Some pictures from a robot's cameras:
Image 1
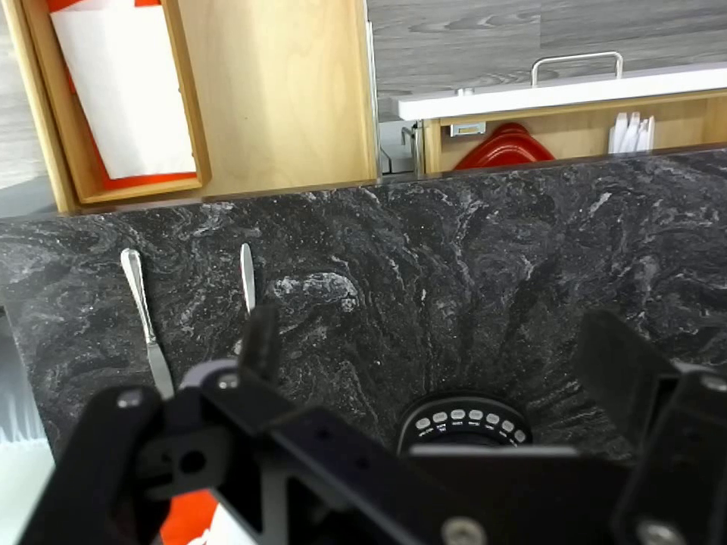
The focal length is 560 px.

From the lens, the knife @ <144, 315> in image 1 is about 606 mm away.
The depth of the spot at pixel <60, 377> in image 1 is 629 mm.
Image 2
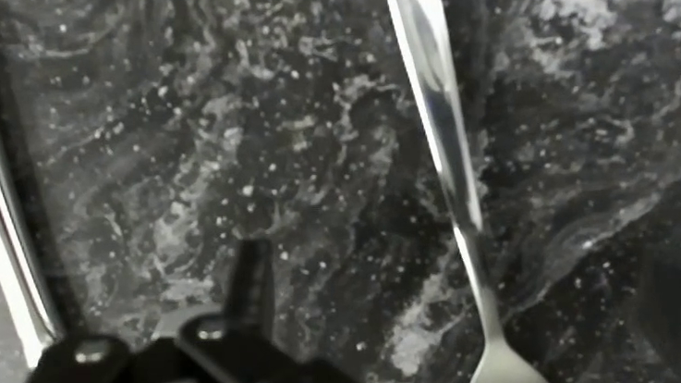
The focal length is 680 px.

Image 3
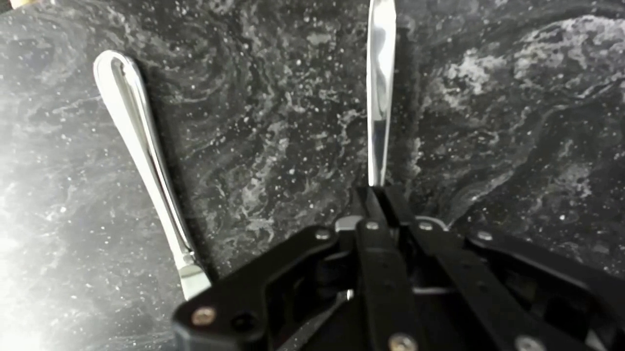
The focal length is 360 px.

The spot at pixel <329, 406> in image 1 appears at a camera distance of 669 mm.
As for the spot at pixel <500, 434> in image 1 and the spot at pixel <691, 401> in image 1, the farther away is the spot at pixel <500, 434> in image 1.
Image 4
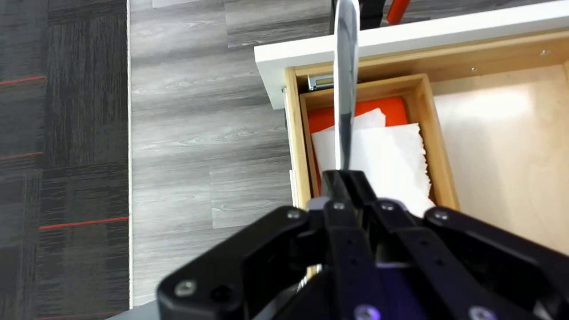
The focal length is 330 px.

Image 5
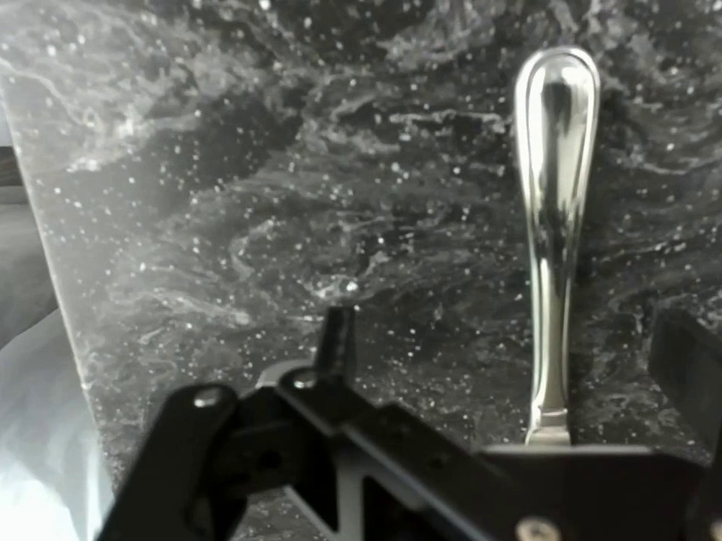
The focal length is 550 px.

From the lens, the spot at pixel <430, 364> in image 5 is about 177 mm away.
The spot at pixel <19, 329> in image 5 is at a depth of 650 mm.
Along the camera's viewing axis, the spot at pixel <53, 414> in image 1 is 645 mm out.
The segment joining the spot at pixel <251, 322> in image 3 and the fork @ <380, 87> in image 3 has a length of 120 mm.
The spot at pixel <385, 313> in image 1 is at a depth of 635 mm.
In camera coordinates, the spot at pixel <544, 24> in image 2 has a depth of 169 mm.
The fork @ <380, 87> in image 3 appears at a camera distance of 166 mm.
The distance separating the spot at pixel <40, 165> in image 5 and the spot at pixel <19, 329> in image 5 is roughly 567 mm.
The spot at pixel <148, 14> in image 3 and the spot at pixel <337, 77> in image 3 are 97 mm apart.
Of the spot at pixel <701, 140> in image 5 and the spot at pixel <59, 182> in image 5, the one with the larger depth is the spot at pixel <59, 182> in image 5.
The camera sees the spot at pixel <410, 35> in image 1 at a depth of 1375 mm.
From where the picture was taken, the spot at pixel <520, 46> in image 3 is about 161 mm away.
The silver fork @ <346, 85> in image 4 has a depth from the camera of 167 mm.
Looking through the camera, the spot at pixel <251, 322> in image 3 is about 86 mm away.
